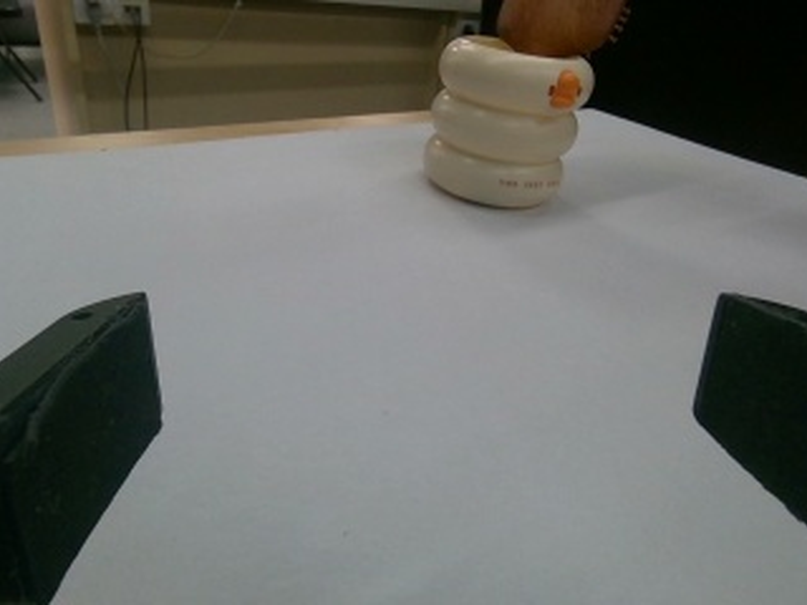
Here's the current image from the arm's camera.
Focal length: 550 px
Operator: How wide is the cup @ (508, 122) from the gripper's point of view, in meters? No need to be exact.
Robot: I'd put it at 0.10 meters.
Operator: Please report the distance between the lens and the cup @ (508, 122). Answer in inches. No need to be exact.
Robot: Looks like 14 inches.
